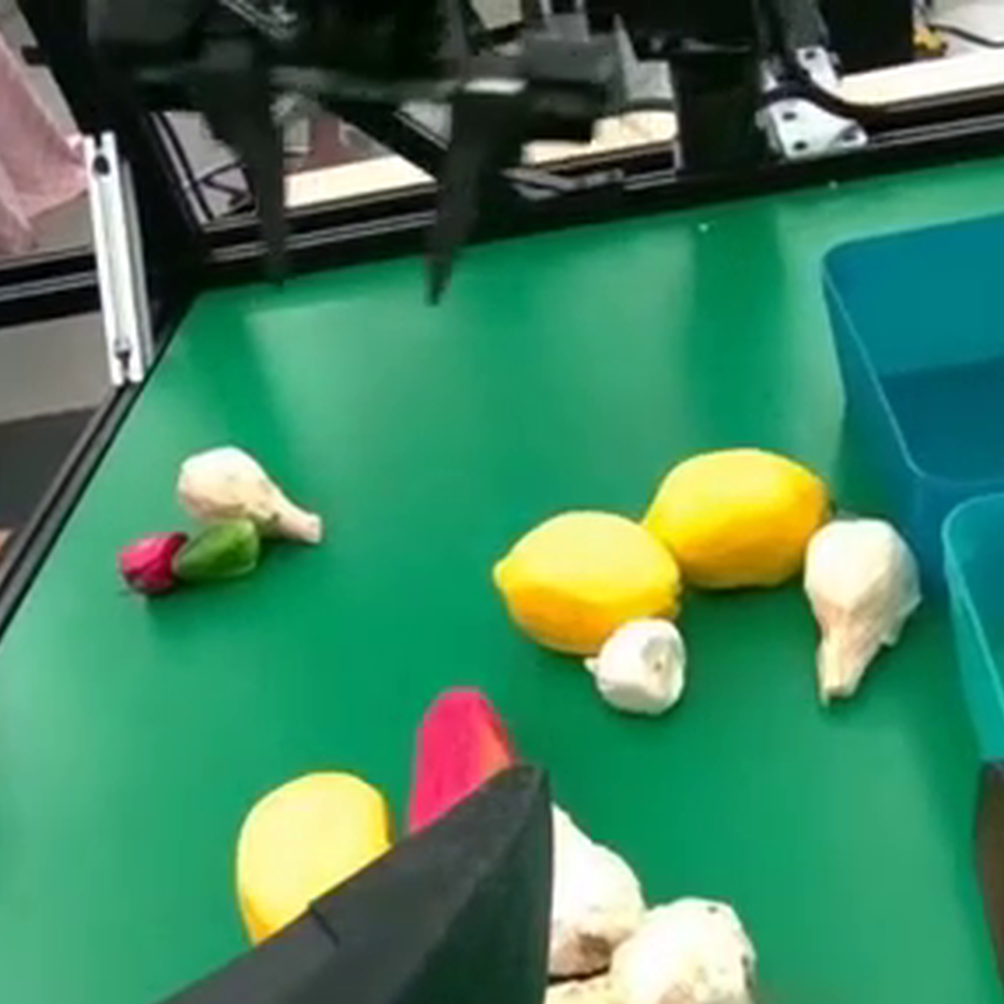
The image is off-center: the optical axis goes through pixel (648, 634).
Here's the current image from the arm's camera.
Question: Could you estimate the x, y, z coordinates of the lemon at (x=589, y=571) relative to the camera? I'd like them in m, and the axes are x right, y down, z forward.
Answer: -0.020, -0.022, 0.407

